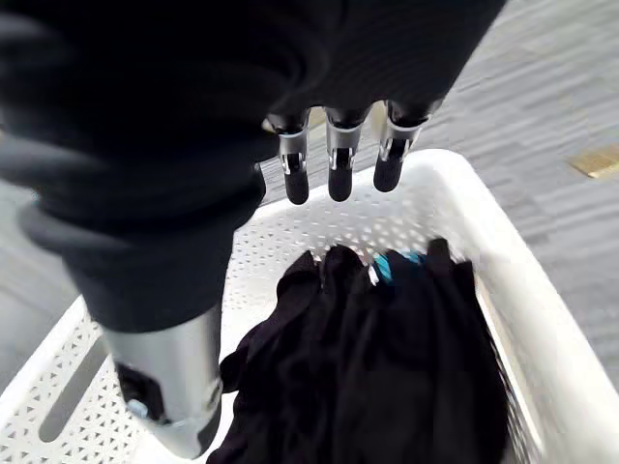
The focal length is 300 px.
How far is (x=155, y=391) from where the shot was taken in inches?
3.18

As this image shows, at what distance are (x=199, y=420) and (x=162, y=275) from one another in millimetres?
54

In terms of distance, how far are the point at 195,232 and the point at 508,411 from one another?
202 millimetres

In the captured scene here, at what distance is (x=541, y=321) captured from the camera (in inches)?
5.36

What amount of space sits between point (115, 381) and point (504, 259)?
1.188 ft

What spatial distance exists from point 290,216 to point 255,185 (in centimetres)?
24.1

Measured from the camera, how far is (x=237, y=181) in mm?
62

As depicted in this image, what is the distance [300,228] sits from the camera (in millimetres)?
315

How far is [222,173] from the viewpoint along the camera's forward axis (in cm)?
5.8

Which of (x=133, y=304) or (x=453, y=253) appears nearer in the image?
(x=133, y=304)

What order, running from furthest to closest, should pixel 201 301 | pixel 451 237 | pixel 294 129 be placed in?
pixel 451 237 > pixel 294 129 > pixel 201 301

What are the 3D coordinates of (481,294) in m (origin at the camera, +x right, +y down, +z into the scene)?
(0.111, 0.028, 0.182)

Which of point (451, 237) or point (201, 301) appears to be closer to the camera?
point (201, 301)

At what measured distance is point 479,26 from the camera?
2.60 inches

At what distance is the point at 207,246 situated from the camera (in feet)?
0.211

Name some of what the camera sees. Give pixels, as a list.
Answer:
- laundry (368,367)

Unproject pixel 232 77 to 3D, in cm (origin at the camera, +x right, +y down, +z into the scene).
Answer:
(-1.0, -2.8, 5.0)

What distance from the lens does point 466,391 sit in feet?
0.565
